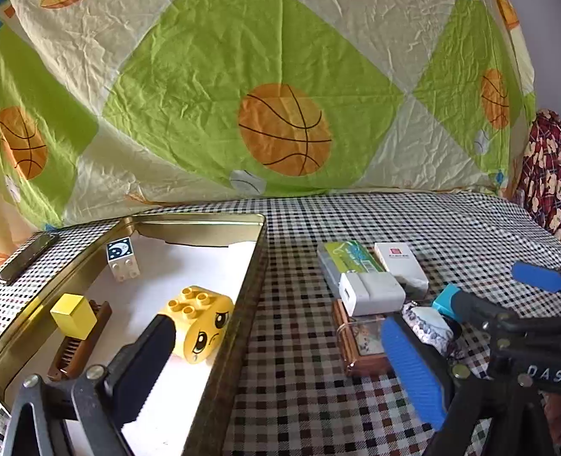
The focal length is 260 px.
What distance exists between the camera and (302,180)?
459mm

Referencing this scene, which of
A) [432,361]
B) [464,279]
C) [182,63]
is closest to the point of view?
[432,361]

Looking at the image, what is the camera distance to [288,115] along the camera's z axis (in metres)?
0.396

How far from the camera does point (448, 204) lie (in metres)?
0.460

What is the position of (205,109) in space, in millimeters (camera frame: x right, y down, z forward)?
(-117, -187, 369)

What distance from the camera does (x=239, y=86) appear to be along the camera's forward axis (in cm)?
36.1

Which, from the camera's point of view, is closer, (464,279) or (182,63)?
(464,279)

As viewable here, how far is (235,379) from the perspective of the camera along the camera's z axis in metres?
0.150

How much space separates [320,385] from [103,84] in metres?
0.494

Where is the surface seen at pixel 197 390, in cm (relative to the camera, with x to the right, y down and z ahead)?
(-5.7, 11.0, 14.7)

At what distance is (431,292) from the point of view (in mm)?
240

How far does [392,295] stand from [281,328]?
0.096 meters

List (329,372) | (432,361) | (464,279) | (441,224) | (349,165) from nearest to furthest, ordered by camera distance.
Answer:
(432,361), (329,372), (464,279), (441,224), (349,165)

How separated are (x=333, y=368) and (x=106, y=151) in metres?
0.470

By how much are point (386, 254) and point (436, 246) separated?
121mm

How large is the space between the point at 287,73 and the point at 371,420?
1.449 feet

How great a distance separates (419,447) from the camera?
102 millimetres

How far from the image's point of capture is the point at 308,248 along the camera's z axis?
12.90 inches

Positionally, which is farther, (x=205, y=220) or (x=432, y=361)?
(x=205, y=220)

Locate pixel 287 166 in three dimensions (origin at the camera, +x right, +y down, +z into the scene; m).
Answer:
(0.013, -0.105, 0.434)

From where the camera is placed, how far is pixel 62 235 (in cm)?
38.6

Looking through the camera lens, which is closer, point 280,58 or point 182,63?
point 182,63

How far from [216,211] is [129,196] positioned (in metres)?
0.173
